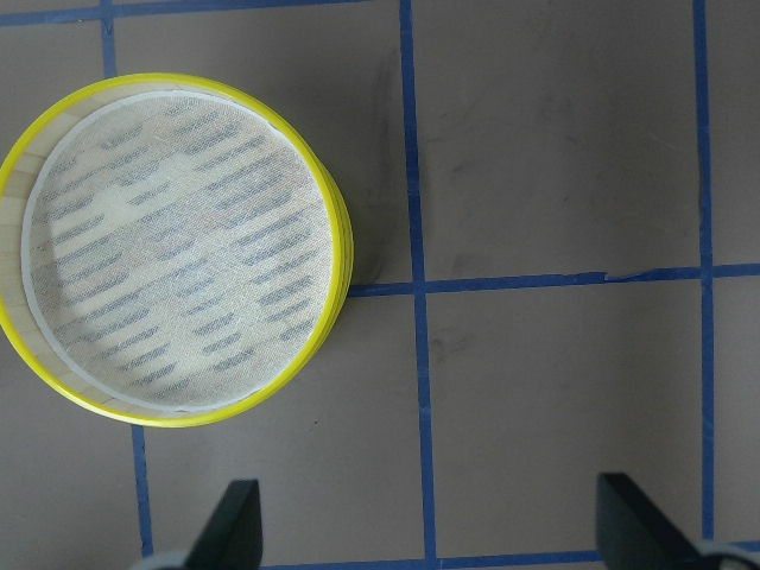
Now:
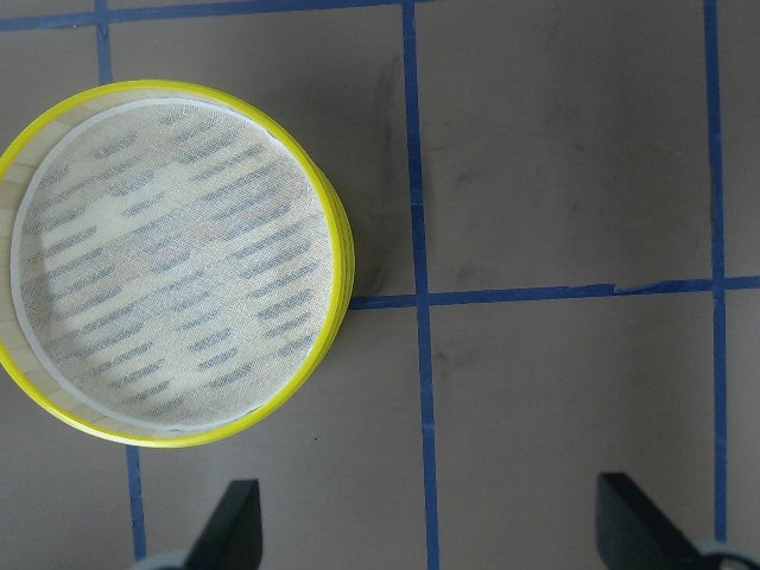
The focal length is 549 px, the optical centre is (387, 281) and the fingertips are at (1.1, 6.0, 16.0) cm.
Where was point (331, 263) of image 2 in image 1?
[330, 250]
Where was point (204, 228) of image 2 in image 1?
[208, 216]
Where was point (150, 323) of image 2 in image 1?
[156, 308]
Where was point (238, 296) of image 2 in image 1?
[240, 282]
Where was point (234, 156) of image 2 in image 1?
[237, 146]
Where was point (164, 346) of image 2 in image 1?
[170, 330]
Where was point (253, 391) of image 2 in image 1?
[255, 373]
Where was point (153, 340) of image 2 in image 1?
[159, 324]
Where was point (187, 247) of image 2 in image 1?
[191, 235]
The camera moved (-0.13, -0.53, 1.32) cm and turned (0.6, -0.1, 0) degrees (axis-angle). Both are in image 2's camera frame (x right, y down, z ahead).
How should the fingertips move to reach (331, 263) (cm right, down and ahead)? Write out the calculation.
Match in image 1: (330, 250)
Lens distortion: small
Without the rotation = (330, 250) rotated by (-0.6, 0.1, 0) degrees = (331, 256)
Shift in y = 256 − 263 = -7 px, too small to triangulate
Depth ≈ 35.2 cm
Right of the camera = (x − centre x) × depth / focal length = (331 − 387) × 35.2 / 549 = -3.6 cm
Down from the camera = (y − centre y) × depth / focal length = (263 − 281) × 35.2 / 549 = -1.2 cm
Offset = (right, down, depth) − fingertips = (-3.6, -1.2, 35.2) − (1.1, 6.0, 16.0) = (-4.7, -7.2, 19.2) cm
Between the fingers? no
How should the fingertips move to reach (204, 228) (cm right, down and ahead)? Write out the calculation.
Match in image 1: (208, 216)
Lens distortion: small
Without the rotation = (208, 216) rotated by (-0.6, 0.1, 0) degrees = (209, 222)
Shift in y = 222 − 228 = -6 px, too small to triangulate
Depth ≈ 35.2 cm
Right of the camera = (x − centre x) × depth / focal length = (204 − 387) × 35.2 / 549 = -11.7 cm
Down from the camera = (y − centre y) × depth / focal length = (228 − 281) × 35.2 / 549 = -3.4 cm
Offset = (right, down, depth) − fingertips = (-11.7, -3.4, 35.2) − (1.1, 6.0, 16.0) = (-12.8, -9.4, 19.2) cm
Between the fingers? no
